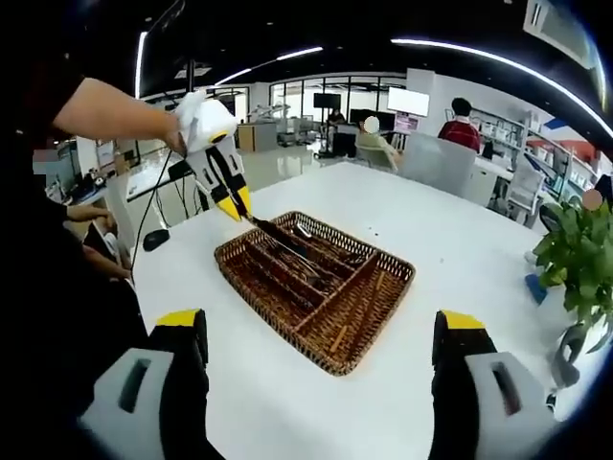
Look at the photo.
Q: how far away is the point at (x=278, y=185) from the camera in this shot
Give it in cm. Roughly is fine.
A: 83
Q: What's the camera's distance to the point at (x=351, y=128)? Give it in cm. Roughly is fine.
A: 429
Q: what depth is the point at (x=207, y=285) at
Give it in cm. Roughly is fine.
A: 37
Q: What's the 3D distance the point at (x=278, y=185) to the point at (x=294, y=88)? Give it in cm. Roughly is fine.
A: 641
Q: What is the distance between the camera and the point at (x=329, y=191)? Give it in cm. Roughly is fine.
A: 80
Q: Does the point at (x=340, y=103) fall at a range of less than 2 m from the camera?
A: no
